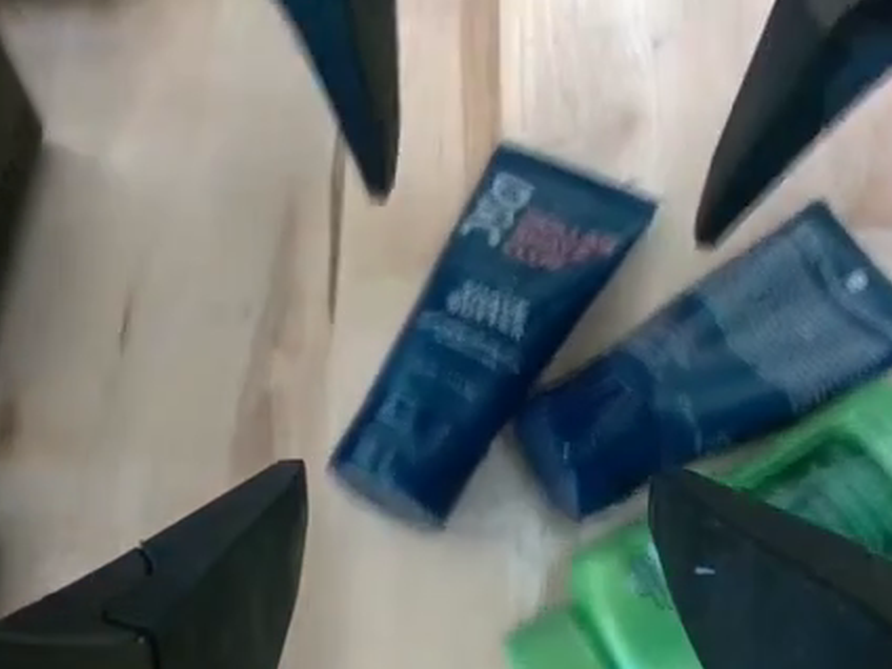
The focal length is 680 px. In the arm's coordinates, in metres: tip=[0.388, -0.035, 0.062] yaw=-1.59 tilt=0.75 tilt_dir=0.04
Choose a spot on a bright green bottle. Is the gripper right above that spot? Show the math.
Bright green bottle: at (872, 470)
Where the gripper would land: (475, 541)
Offset right in the picture ≈ 0.077 m
Offset up in the picture ≈ 0.008 m
Picture right, in the arm's axes = (cos(yaw), sin(yaw)) = (cos(-1.59), sin(-1.59)) = (-0.019, -1.000)
Picture up, in the arm's axes = (-sin(yaw), cos(yaw)) = (1.000, -0.019)
Move = offset right × picture right + offset up × picture up = 0.077 × (-0.019, -1.000) + 0.008 × (1.000, -0.019) = (0.007, -0.077) m
New position = tip + move = (0.388, -0.035) + (0.007, -0.077) = (0.395, -0.112) m
Length of the move = √(0.007² + (-0.077)²) = 0.077 m
Lined up (within 0.02 m)? 0.077 ≥ 0.02, so no
